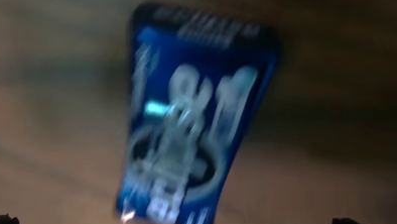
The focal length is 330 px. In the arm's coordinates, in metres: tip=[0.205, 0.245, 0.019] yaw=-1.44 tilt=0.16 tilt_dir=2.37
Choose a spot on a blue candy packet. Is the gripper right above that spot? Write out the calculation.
Blue candy packet: pixel (195, 119)
Spot straight below the gripper: (182, 196)
Gap right in the image ≈ 0.003 m
Gap up in the image ≈ 0.030 m
Image right, in the arm's axes = (cos(yaw), sin(yaw)) = (cos(-1.44), sin(-1.44)) = (0.130, -0.991)
Image up, in the arm's axes = (-sin(yaw), cos(yaw)) = (0.991, 0.130)
Move = gap right · image right + gap up · image up = 0.003 · (0.130, -0.991) + 0.030 · (0.991, 0.130) = (0.030, 0.001) m
New position = tip + move = (0.205, 0.245) + (0.030, 0.001) = (0.235, 0.246) m
Distance to move = √(0.030² + 0.001²) = 0.030 m
Lined up (within 0.02 m)? 0.030 ≥ 0.02, so no
